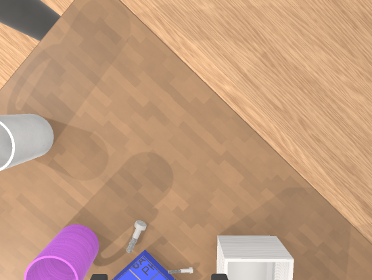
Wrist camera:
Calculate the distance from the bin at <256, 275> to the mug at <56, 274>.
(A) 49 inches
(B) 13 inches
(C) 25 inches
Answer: (B) 13 inches
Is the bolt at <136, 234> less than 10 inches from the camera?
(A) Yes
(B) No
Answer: (B) No
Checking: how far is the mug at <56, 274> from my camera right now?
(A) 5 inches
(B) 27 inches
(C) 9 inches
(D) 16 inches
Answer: (D) 16 inches
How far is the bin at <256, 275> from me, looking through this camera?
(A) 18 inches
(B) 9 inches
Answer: (A) 18 inches
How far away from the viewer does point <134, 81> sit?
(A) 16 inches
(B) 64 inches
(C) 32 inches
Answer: (A) 16 inches
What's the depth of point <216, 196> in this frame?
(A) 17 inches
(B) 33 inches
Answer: (A) 17 inches
